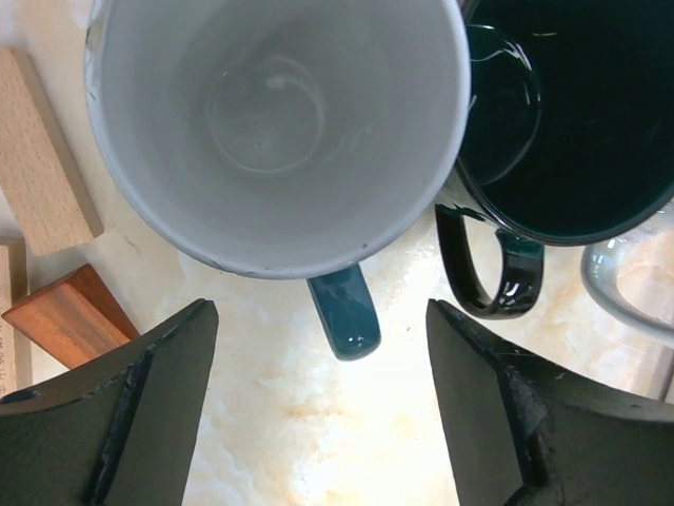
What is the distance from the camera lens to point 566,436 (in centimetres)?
6.7

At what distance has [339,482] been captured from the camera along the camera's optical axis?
24.5cm

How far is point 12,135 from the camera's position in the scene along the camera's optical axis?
0.164 meters

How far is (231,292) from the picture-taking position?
0.209 metres

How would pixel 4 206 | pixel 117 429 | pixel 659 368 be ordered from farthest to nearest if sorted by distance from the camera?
pixel 659 368 > pixel 4 206 > pixel 117 429

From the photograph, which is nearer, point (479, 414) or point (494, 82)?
point (479, 414)

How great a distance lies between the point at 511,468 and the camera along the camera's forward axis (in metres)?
0.086

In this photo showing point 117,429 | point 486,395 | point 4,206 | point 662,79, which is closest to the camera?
point 117,429

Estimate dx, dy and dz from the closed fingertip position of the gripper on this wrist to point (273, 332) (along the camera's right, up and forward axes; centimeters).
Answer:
(-2.5, -1.9, 6.8)

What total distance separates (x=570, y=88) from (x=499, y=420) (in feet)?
0.514

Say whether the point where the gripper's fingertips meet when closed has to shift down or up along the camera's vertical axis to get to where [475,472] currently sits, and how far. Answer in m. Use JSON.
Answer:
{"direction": "down", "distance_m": 0.031}

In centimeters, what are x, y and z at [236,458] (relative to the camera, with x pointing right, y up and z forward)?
(-5.1, -10.4, 22.9)

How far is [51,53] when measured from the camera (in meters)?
0.172

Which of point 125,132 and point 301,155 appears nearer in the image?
point 125,132

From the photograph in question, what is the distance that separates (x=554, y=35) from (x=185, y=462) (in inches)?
8.04

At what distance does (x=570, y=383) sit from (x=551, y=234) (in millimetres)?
68

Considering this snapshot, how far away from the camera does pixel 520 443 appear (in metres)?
0.082

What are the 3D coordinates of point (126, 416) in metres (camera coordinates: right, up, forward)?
(-0.038, -0.030, 0.081)

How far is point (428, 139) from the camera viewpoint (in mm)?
107

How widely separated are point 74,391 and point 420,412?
202 mm

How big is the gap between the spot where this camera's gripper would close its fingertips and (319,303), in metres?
0.024

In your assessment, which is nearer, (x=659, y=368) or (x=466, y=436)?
(x=466, y=436)

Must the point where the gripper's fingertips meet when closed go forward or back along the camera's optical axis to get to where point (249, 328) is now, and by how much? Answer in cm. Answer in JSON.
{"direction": "forward", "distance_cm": 6.5}

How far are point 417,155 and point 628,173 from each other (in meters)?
0.092

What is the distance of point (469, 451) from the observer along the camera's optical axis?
109mm

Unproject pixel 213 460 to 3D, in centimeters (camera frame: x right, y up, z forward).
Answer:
(-6.3, -10.5, 22.7)

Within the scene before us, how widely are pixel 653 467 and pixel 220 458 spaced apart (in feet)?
0.701
